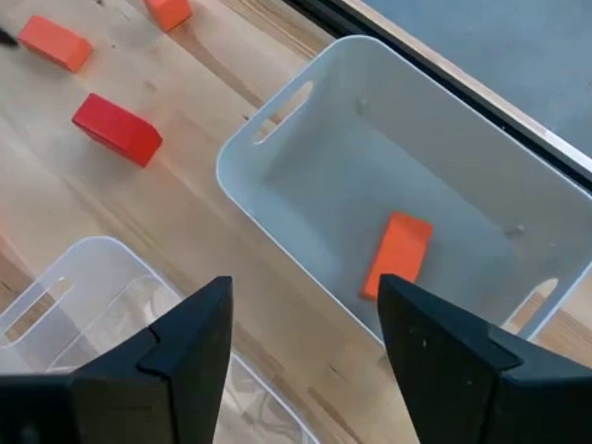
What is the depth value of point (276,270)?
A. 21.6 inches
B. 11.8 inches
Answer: B. 11.8 inches
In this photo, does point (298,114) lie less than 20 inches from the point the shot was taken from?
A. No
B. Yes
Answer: B. Yes
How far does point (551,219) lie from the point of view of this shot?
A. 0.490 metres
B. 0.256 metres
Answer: B. 0.256 metres
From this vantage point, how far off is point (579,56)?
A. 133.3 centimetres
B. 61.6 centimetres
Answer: A. 133.3 centimetres
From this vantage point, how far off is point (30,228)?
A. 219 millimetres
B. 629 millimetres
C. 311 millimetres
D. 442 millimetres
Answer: C. 311 millimetres
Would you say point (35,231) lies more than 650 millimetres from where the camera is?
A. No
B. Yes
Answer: A. No
